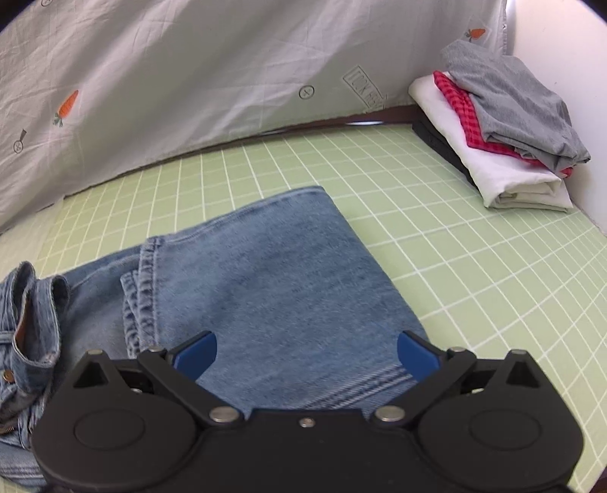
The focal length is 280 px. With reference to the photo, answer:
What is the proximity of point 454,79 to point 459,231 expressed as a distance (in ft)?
1.107

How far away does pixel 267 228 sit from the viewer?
25.3 cm

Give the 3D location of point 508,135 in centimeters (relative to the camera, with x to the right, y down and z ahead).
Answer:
(29.1, -18.7, 30.3)

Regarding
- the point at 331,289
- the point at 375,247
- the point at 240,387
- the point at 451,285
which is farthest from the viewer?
the point at 375,247

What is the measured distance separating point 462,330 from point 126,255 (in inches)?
13.56

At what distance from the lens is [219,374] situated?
7.39 inches

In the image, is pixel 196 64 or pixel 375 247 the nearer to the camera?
pixel 375 247

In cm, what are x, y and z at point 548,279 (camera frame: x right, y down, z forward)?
(30.1, 1.9, 25.9)

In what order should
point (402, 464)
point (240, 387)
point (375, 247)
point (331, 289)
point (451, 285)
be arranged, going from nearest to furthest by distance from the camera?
point (402, 464) → point (240, 387) → point (331, 289) → point (451, 285) → point (375, 247)

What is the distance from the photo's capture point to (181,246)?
0.836 feet

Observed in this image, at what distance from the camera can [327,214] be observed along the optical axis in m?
0.261

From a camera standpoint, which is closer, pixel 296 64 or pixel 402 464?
pixel 402 464

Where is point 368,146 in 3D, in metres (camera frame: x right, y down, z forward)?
(0.108, -0.212, 0.470)

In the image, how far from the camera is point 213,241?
9.96 inches

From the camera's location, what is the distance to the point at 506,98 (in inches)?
12.53

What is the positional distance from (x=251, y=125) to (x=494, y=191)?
405mm

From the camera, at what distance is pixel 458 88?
382 mm

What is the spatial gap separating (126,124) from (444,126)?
54.5 centimetres

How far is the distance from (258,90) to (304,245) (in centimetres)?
33.9

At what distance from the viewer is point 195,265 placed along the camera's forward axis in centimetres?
24.0

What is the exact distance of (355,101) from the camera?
46.7cm

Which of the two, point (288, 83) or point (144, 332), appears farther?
point (288, 83)
